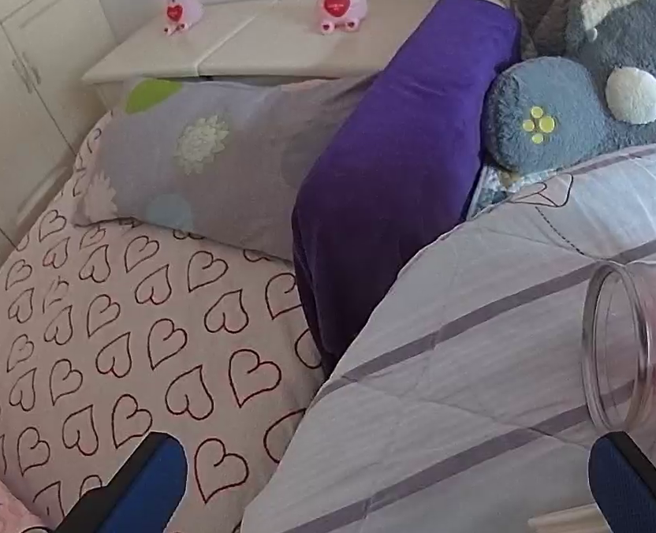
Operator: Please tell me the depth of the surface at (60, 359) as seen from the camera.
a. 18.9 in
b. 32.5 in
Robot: b.
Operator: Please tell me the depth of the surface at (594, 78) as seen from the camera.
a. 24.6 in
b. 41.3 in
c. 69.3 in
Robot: a.
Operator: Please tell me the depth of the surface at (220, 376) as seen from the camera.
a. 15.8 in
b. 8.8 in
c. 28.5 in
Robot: c.
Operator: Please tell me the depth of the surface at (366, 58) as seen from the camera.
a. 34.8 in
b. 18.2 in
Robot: a.
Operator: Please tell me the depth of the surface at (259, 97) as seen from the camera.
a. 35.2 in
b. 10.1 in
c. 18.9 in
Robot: a.
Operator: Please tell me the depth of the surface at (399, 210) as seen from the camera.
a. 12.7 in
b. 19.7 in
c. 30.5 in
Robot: b.
